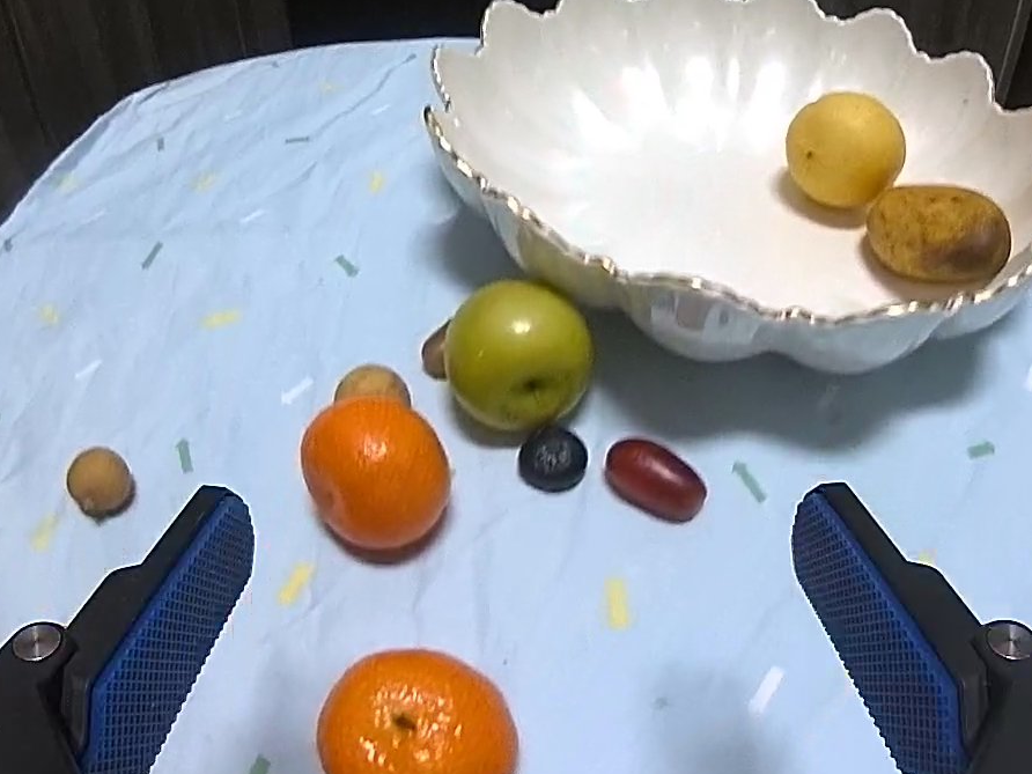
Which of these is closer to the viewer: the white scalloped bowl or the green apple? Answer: green apple
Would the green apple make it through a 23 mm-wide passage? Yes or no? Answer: No
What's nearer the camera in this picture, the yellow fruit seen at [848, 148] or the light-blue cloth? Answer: yellow fruit
